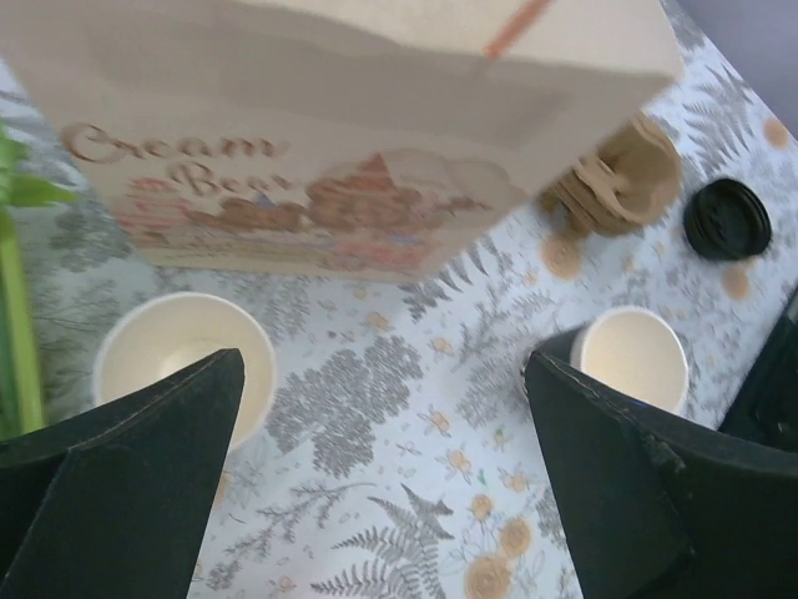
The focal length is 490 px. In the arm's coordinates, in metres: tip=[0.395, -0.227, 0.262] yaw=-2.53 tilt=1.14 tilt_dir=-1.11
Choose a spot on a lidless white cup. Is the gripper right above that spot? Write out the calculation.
Lidless white cup: at (630, 350)
Going straight down, the gripper lands at: (295, 398)
Error right in the picture ≈ 0.225 m
Error up in the picture ≈ 0.032 m
Picture right, in the arm's axes = (cos(yaw), sin(yaw)) = (cos(-2.53), sin(-2.53)) = (-0.819, -0.574)
Picture up, in the arm's axes = (-sin(yaw), cos(yaw)) = (0.574, -0.819)
Move = error right × picture right + error up × picture up = 0.225 × (-0.819, -0.574) + 0.032 × (0.574, -0.819) = (-0.166, -0.155) m
Target = tip + move = (0.395, -0.227) + (-0.166, -0.155) = (0.229, -0.382) m
Length of the move = √((-0.166)² + (-0.155)²) = 0.227 m
Lined up (within 0.02 m)? 0.227 ≥ 0.02, so no
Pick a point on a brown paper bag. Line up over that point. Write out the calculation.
Brown paper bag: at (353, 137)
Going straight down, the gripper lands at: (295, 398)
Error right in the picture ≈ -0.006 m, ignoring height (the point only appears right of the landing spot because of the viewpoint)
Error up in the picture ≈ 0.090 m
Picture right, in the arm's axes = (cos(yaw), sin(yaw)) = (cos(-2.53), sin(-2.53)) = (-0.819, -0.574)
Picture up, in the arm's axes = (-sin(yaw), cos(yaw)) = (0.574, -0.819)
Move = error right × picture right + error up × picture up = -0.006 × (-0.819, -0.574) + 0.090 × (0.574, -0.819) = (0.057, -0.070) m
Target = tip + move = (0.395, -0.227) + (0.057, -0.070) = (0.452, -0.297) m
Length of the move = √(0.057² + (-0.070)²) = 0.090 m
Lined up before the move (within 0.02 m)? 0.090 ≥ 0.02, so no
